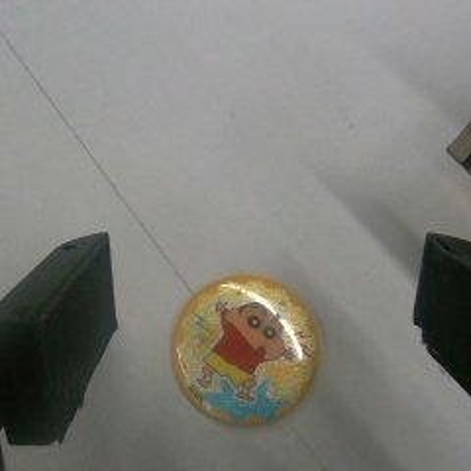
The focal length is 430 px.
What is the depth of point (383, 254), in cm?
14.4
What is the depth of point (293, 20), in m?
0.183
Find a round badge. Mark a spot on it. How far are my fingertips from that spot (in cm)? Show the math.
Where the fingertips would meet: pixel (260, 259), depth ≈ 11.2 cm
Round badge: pixel (246, 352), depth ≈ 12.5 cm
Forward = object depth - fingertip depth = 12.5 - 11.2 = 1.3 cm
Right of the fingertips ≈ -0.3 cm
Down from the fingertips ≈ 2.8 cm
Distance = sqrt(forward^2 + right^2 + down^2) = sqrt(1.3^2 + (-0.3)^2 + 2.8^2) = 3.1 cm
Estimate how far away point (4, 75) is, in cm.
17.1
